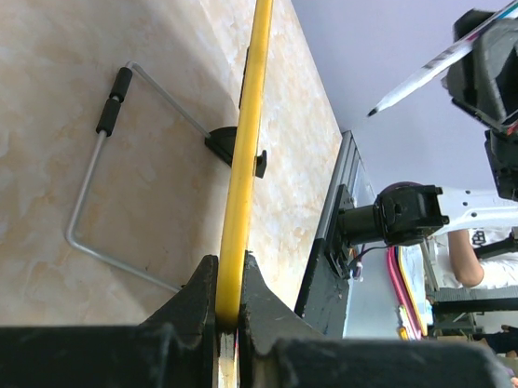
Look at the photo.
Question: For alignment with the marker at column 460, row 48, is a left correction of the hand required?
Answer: nope

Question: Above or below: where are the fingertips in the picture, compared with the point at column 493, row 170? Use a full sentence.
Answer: In the picture, the fingertips are below the point at column 493, row 170.

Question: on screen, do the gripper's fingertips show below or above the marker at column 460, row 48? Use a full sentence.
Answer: The gripper's fingertips appear below the marker at column 460, row 48 in the picture.

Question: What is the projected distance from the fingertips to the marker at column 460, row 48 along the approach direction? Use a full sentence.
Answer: The axial distance from the jaws to the marker at column 460, row 48 is 150 millimetres.

